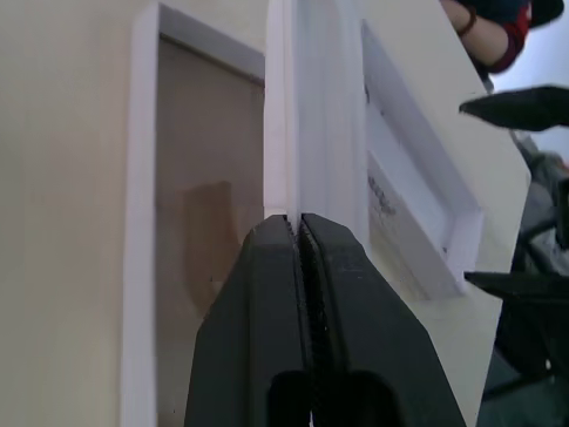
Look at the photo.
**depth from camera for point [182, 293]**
About 17.6 cm.

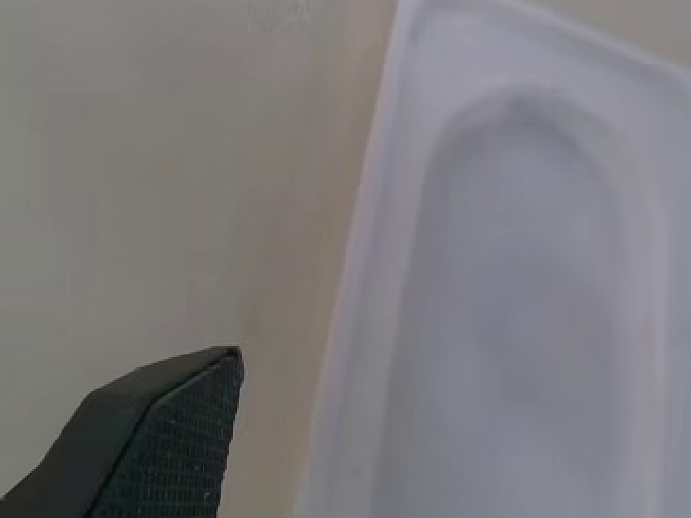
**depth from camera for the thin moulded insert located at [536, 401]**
About 16.1 cm.

